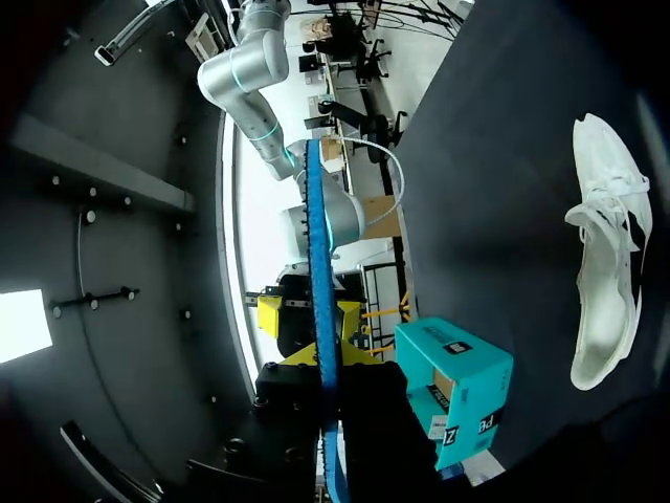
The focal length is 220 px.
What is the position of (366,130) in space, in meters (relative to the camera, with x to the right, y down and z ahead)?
(0.344, -1.281, 1.963)

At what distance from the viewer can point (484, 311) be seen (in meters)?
0.41

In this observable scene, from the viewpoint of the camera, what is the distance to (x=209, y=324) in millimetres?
2881

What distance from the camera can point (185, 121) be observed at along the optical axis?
8.673 feet

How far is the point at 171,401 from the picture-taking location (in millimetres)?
1763

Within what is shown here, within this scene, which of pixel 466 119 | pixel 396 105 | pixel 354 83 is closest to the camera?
pixel 466 119

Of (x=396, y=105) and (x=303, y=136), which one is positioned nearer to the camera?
(x=396, y=105)

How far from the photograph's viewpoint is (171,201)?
219.1cm

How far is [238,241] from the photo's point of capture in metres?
3.24

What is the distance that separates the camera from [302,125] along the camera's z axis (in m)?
3.24

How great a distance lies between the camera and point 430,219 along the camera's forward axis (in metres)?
0.66

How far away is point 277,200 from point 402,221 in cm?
266.0

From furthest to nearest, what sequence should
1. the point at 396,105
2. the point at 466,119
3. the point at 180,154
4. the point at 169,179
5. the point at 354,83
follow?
the point at 354,83 > the point at 180,154 > the point at 169,179 > the point at 396,105 > the point at 466,119

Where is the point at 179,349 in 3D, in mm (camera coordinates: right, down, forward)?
(-2121, 1277, 2321)

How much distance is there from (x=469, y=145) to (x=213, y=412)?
4179 millimetres

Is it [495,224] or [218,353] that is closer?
[495,224]

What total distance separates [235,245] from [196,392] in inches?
92.24

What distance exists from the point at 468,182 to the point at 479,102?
7.59 inches

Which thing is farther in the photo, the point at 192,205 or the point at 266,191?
the point at 266,191

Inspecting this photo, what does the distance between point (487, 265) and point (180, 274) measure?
3453 millimetres

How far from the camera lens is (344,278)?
8.985 ft

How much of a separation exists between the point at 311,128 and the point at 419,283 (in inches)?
119.06

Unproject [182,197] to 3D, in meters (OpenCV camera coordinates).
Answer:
(-2.076, -0.822, 2.465)
